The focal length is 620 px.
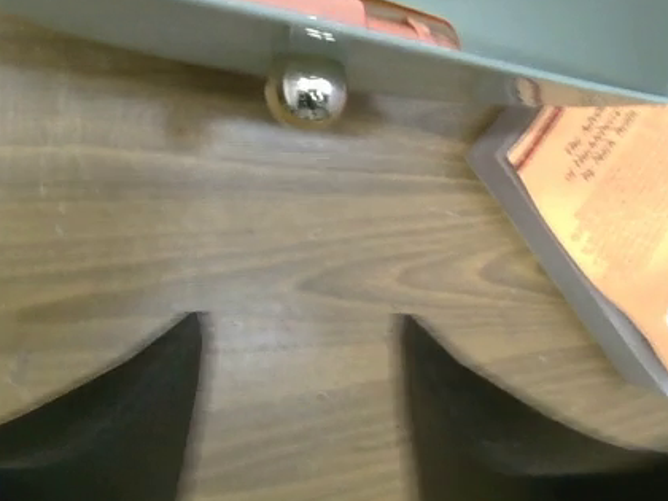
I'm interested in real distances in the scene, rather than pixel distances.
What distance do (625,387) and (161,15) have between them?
1.047 feet

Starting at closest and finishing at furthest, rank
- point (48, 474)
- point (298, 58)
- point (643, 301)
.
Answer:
1. point (48, 474)
2. point (298, 58)
3. point (643, 301)

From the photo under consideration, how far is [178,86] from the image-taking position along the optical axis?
0.21 metres

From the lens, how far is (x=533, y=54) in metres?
0.21

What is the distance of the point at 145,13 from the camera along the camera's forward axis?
0.14m

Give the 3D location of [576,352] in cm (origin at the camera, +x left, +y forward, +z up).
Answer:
(-12.6, 32.4, -5.3)

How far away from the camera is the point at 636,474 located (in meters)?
0.04

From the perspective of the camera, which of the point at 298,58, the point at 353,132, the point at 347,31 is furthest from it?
the point at 353,132

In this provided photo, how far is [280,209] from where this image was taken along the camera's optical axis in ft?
0.78

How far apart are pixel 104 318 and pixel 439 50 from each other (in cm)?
14.1

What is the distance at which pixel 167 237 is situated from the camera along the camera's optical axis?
0.715 feet

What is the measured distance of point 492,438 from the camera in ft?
0.25

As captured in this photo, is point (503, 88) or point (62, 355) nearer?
point (503, 88)

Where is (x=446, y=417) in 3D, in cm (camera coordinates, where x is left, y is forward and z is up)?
(-1.5, 8.5, -2.3)

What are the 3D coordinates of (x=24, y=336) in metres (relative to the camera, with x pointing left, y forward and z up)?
(0.101, 0.200, -0.028)

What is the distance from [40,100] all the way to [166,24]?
7.3cm

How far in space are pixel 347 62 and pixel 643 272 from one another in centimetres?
21.1

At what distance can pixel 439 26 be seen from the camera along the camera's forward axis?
0.21 m

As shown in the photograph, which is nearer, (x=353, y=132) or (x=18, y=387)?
(x=18, y=387)

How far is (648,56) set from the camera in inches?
7.50

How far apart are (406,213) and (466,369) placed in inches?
6.33

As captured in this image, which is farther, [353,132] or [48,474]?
[353,132]

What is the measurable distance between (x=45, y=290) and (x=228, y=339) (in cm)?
6.6
